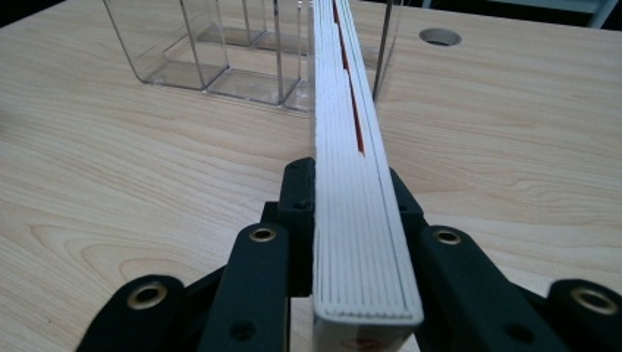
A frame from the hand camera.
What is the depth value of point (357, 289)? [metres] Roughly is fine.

0.06 metres

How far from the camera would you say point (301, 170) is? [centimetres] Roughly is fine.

10 centimetres

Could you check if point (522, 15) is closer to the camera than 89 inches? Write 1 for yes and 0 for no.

1

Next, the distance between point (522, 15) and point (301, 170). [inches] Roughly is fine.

78 inches

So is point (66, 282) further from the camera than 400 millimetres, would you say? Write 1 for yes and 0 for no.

0

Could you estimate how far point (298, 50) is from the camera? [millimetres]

285 millimetres

